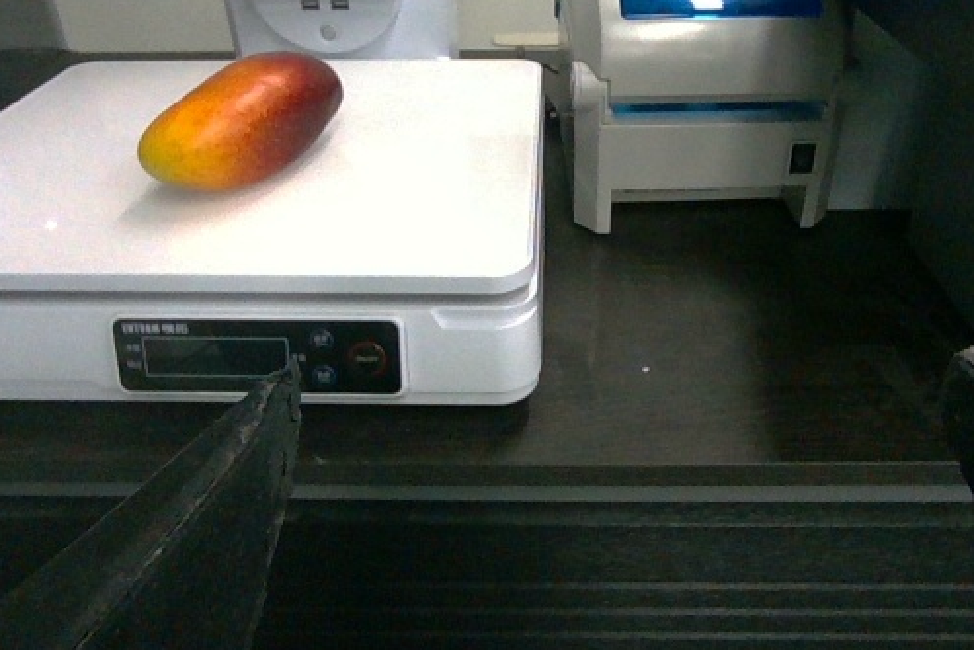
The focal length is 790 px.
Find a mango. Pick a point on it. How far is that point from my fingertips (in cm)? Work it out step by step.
Where the fingertips would meet: pixel (606, 392), depth ≈ 10.1 cm
Mango: pixel (254, 118), depth ≈ 39.5 cm
Forward = object depth - fingertip depth = 39.5 - 10.1 = 29.4 cm
Right of the fingertips ≈ -15.0 cm
Down from the fingertips ≈ -7.1 cm
Straight-line distance = √(forward² + right² + down²) = √(29.4² + (-15.0)² + (-7.1)²) = 33.8 cm
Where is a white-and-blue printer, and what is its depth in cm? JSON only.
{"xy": [701, 41], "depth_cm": 47.8}
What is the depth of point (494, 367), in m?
0.367
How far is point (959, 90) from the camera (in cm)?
34.1
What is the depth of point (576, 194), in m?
0.540
